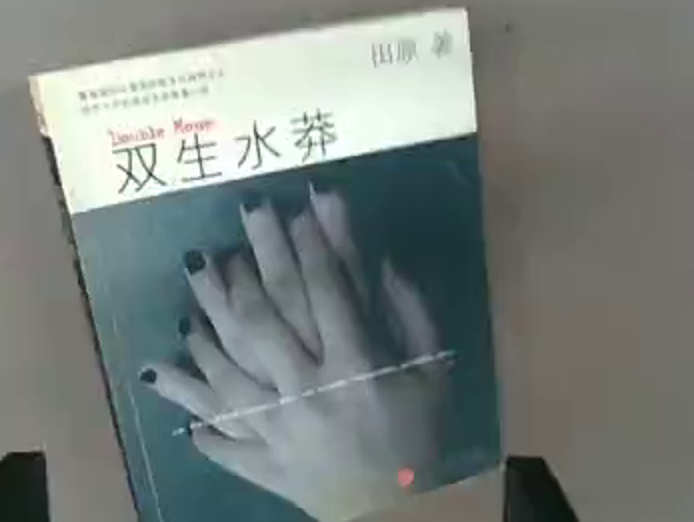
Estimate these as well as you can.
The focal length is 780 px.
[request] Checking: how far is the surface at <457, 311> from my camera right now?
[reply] 341 mm.
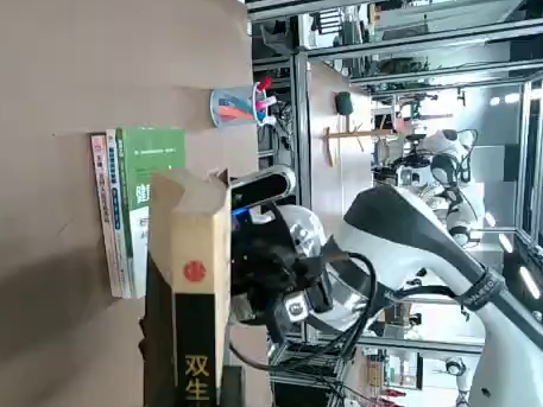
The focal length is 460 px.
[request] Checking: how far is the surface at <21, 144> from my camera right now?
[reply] 495 mm.
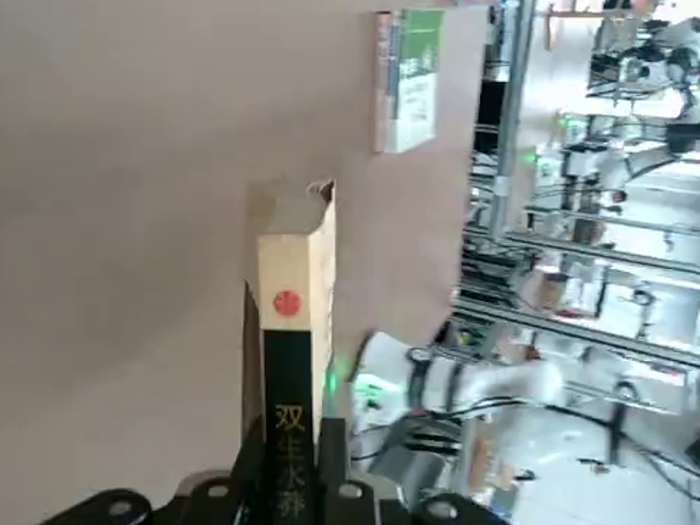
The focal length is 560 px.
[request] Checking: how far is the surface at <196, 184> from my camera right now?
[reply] 606 mm.
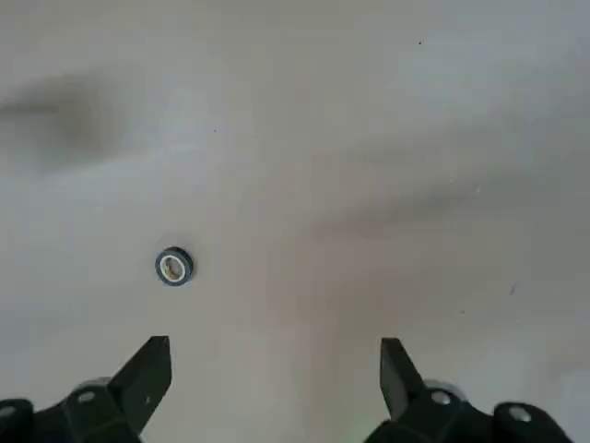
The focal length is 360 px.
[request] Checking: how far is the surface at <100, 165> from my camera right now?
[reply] 493 mm.
